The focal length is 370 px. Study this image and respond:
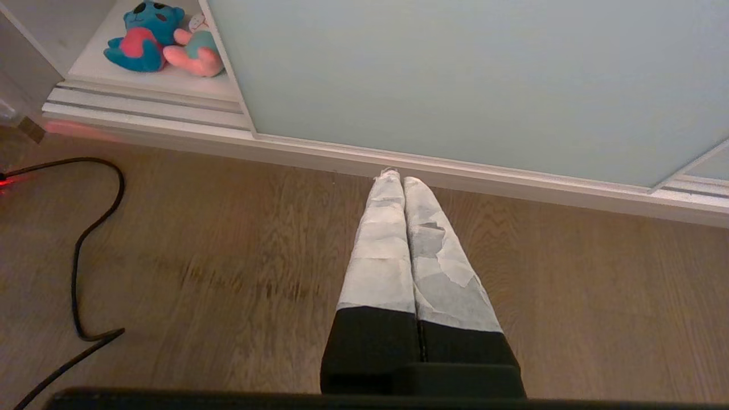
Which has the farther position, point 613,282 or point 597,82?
point 613,282

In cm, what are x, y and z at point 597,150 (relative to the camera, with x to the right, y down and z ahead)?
(42.6, -10.5, 67.1)

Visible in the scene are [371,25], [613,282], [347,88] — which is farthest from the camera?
[613,282]

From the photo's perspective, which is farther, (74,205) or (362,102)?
(74,205)

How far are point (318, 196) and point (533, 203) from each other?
486 mm

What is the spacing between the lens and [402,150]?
0.755 metres

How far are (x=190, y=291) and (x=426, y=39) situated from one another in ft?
2.016

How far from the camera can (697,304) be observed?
74.8cm

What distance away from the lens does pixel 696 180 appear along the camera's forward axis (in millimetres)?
751

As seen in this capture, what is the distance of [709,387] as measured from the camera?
0.683 meters

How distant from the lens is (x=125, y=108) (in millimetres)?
800

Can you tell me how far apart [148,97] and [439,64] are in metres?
0.653

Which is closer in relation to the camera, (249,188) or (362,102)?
(362,102)

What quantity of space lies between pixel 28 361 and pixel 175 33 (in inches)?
27.52

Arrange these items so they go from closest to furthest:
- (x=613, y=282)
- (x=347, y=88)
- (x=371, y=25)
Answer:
(x=371, y=25), (x=347, y=88), (x=613, y=282)

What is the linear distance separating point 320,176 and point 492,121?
1.260 feet

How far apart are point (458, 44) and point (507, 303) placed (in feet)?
1.629

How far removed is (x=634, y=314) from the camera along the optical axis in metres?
0.733

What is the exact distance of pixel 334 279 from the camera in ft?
2.402

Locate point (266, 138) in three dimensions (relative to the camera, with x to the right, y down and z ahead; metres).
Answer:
(-0.212, -0.147, 0.783)

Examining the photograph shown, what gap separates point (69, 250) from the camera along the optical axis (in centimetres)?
72.9

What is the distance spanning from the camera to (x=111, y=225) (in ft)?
2.481

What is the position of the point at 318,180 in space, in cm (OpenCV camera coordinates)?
(-10.7, -6.0, 82.6)
